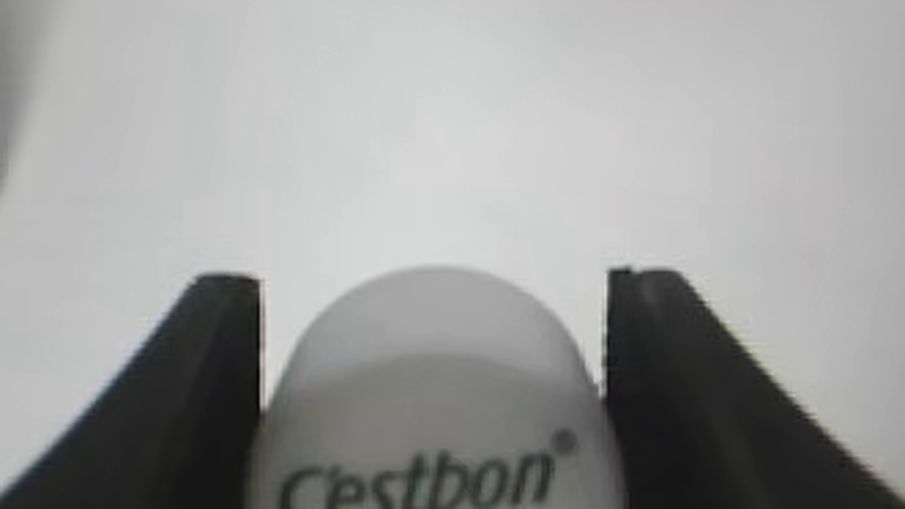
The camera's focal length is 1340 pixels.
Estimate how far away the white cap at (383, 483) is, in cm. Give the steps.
Physical size: about 2.9 cm
Opposite edges: (250, 483), (622, 483)
Size in the image = 622 - 250 = 372 px
Distance from the camera = focal length * physical size / size in the image = 1340 * 2.9 / 372 = 10.4 cm
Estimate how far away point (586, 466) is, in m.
0.102
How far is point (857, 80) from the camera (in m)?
0.275
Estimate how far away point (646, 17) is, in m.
0.280
